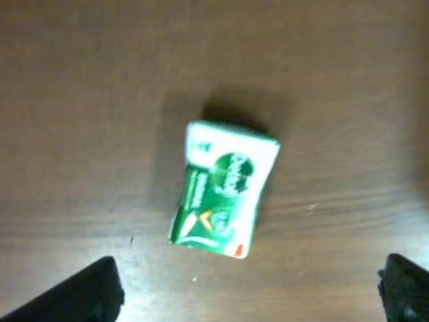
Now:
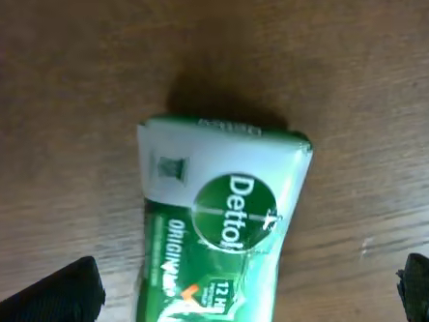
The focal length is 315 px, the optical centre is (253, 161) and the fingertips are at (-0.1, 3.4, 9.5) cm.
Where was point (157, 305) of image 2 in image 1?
[186, 222]
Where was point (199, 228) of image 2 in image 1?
[214, 180]
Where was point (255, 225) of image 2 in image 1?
[244, 180]
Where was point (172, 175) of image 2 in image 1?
[203, 151]
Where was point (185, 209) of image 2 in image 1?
[208, 168]
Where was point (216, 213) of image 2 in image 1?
[224, 172]
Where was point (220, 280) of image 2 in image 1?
[223, 210]
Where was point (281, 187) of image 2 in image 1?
[260, 162]
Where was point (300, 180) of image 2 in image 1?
[270, 160]
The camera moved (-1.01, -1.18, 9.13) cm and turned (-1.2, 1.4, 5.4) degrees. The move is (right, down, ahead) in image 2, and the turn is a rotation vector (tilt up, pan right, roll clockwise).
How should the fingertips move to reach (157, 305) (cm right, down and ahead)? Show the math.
In image 1: (186, 222)
Lens distortion: small
Without the rotation = (186, 222) rotated by (1.2, -1.4, -5.4) degrees = (184, 222)
Parallax in y = 222 − 305 = -83 px
Pixels from centre = 222 − 161 = 61 px
Depth = (focal length × move down − pixels from centre × move ahead) / parallax = (315 × (-1.18) − 61 × 9.13) / (-83) = (-371.7 − 556.93) / (-83) = -928.63 / (-83) = 11.2 cm
Right of the camera = (x − centre x) × depth / focal length = (157 − 253) × 11.2 / 315 = -3.4 cm
Down from the camera = (y − centre y) × depth / focal length = (305 − 161) × 11.2 / 315 = 5.1 cm
From the fingertips = (right, down, depth) − fingertips = (-3.4, 5.1, 11.2) − (-0.1, 3.4, 9.5) = (-3.3, 1.7, 1.7) cm
If I closed now, would that point be between the fingertips? no
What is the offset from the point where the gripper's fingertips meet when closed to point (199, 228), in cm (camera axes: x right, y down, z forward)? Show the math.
In image 1: (214, 180)
Lens distortion: small
Without the rotation = (214, 180) rotated by (1.2, -1.4, -5.4) degrees = (208, 177)
Parallax in y = 177 − 228 = -51 px
Pixels from centre = 177 − 161 = 16 px
Depth = (focal length × move down − pixels from centre × move ahead) / parallax = (315 × (-1.18) − 16 × 9.13) / (-51) = (-371.7 − 146.08) / (-51) = -517.78 / (-51) = 10.2 cm
Right of the camera = (x − centre x) × depth / focal length = (199 − 253) × 10.2 / 315 = -1.7 cm
Down from the camera = (y − centre y) × depth / focal length = (228 − 161) × 10.2 / 315 = 2.2 cm
From the fingertips = (right, down, depth) − fingertips = (-1.7, 2.2, 10.2) − (-0.1, 3.4, 9.5) = (-1.6, -1.2, 0.7) cm
If I closed now, would that point be between the fingertips? maybe
